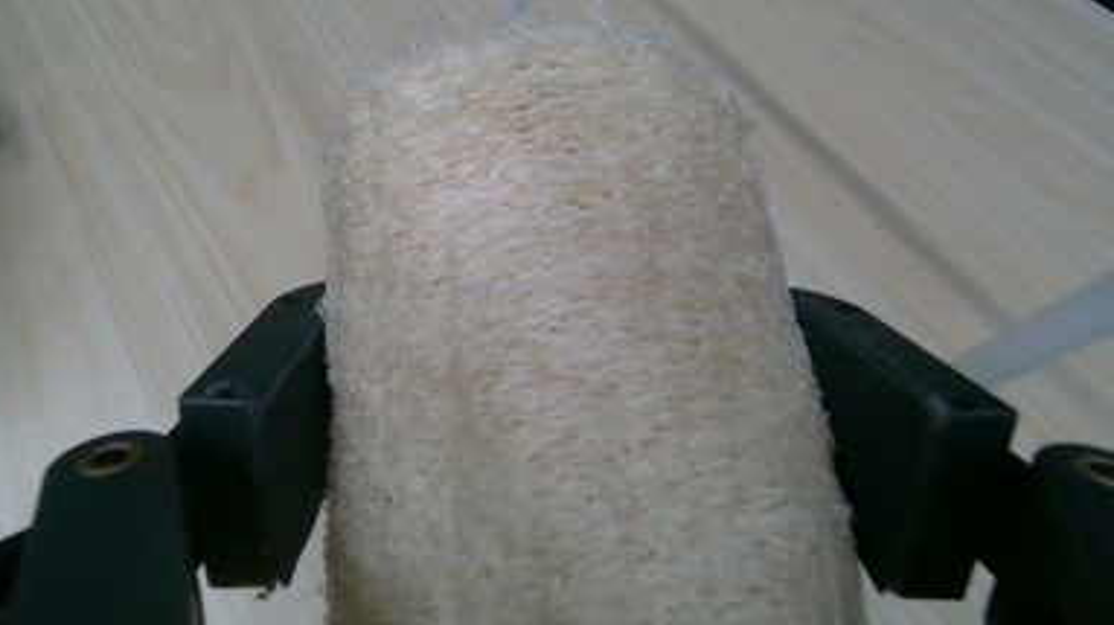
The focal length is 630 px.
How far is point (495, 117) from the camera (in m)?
0.073
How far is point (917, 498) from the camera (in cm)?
6.5
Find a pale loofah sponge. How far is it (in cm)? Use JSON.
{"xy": [580, 463], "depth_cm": 6.1}
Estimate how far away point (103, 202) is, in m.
0.217
